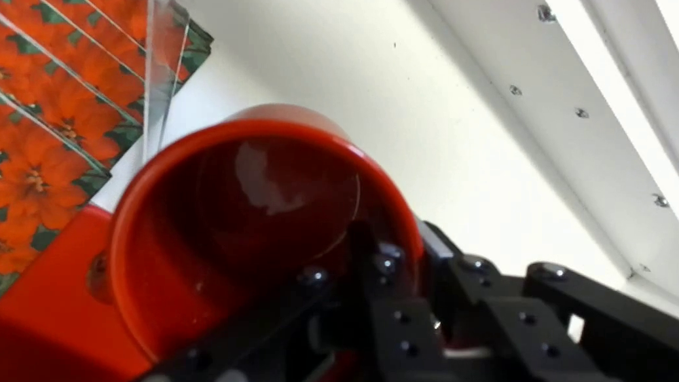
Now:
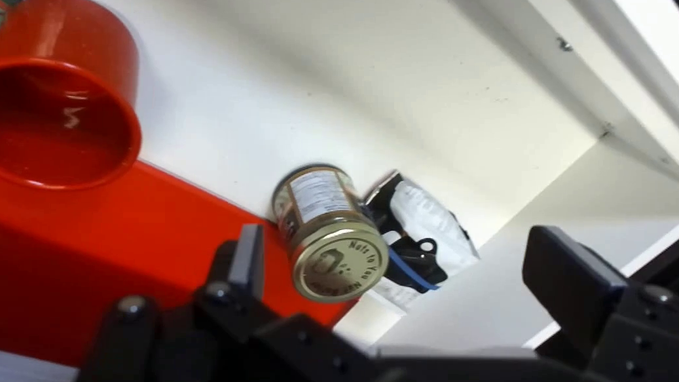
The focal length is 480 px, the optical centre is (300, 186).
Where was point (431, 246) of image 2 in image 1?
out of view
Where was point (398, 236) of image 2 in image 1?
hidden
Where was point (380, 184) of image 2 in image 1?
hidden
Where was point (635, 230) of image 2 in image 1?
out of view
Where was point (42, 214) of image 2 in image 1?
[108, 328]
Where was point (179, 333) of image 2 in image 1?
on the gripper
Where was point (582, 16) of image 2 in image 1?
out of view
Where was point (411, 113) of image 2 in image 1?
[477, 244]
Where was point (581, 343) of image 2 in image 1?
on the gripper
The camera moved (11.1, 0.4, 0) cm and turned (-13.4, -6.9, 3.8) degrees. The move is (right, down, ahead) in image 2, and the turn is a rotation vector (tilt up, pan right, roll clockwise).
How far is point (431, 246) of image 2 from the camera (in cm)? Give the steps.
Same point in image 1: out of view, so can't triangulate
Depth: about 40.6 cm
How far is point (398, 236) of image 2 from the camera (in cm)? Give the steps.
Same point in image 1: hidden, so can't triangulate
Depth: about 40.9 cm
